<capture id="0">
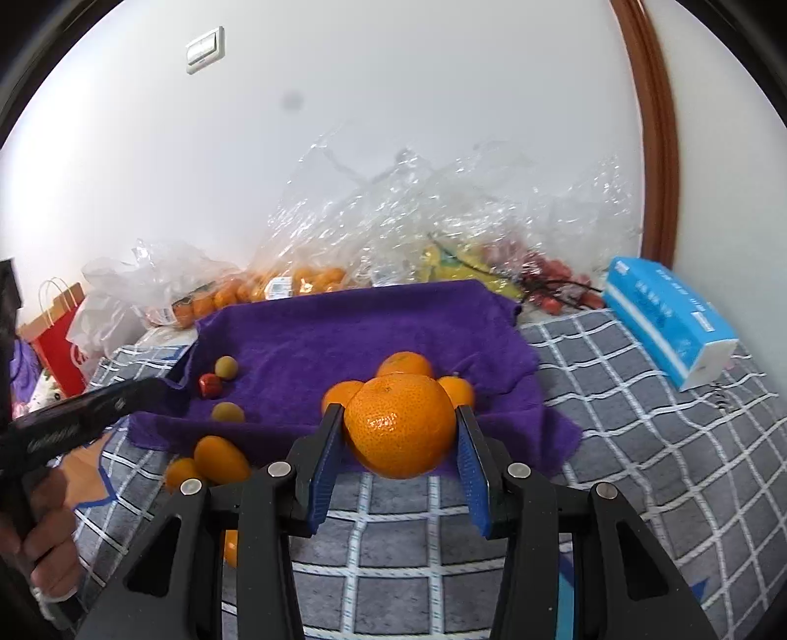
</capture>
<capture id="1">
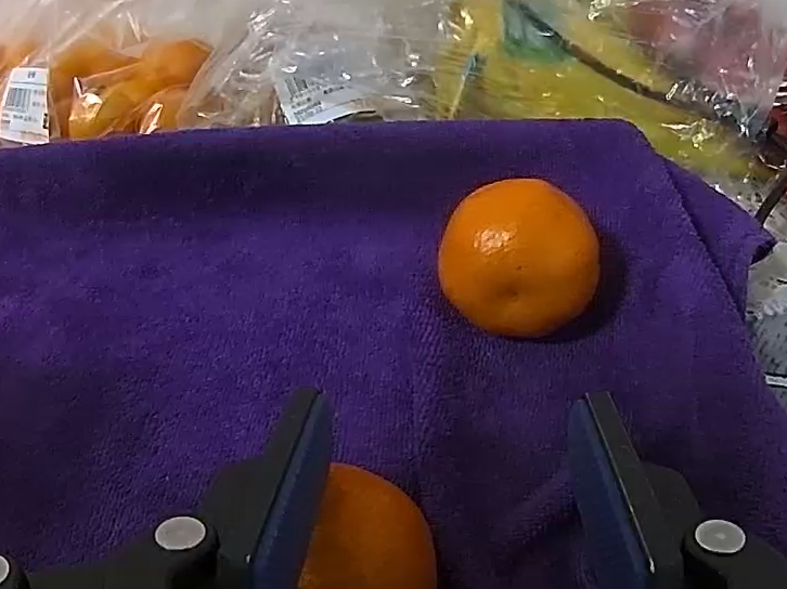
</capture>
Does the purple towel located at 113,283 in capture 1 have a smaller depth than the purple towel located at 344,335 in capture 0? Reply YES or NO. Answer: YES
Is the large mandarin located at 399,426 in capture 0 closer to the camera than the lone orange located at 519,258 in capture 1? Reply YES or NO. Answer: YES
